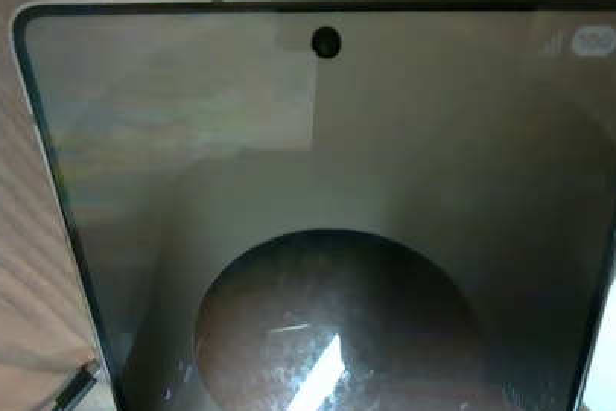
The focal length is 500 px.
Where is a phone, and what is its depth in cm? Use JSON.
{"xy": [344, 166], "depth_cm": 6.5}
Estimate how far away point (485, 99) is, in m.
0.061
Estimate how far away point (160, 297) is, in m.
0.075
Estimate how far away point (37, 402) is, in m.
0.286
